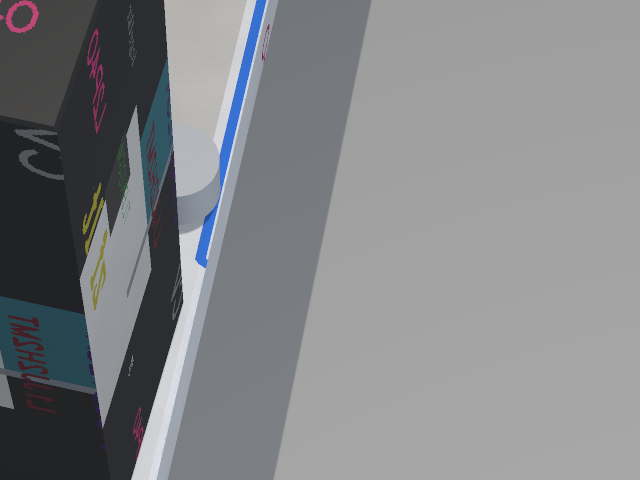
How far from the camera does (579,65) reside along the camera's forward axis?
5.250ft

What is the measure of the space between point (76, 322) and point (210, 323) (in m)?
1.00

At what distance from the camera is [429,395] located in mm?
1461

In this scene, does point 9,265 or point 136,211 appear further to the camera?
point 136,211

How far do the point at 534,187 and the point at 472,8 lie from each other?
16.6cm

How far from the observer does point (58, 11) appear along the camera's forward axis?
0.43 metres

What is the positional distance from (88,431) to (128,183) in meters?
0.08

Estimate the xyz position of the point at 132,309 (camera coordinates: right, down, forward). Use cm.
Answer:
(-4.9, 1.8, 54.6)

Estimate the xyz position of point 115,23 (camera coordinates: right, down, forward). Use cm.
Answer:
(-4.4, -4.6, 44.8)

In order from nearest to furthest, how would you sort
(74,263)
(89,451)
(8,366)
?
(74,263) → (8,366) → (89,451)

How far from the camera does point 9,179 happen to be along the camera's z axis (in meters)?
0.43

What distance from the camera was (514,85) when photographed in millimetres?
1590

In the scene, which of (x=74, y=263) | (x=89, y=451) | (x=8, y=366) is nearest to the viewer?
(x=74, y=263)

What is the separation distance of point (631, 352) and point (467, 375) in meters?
0.12

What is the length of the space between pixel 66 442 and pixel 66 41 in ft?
0.53

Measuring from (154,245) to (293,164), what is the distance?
0.99 meters

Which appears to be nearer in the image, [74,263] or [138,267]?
[74,263]

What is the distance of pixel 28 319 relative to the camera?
1.616 feet

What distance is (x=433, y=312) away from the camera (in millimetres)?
1493

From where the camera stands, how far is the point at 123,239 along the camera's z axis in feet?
1.68

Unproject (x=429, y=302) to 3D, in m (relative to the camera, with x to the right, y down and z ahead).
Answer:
(0.078, 0.045, 1.497)

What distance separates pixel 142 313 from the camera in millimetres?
564
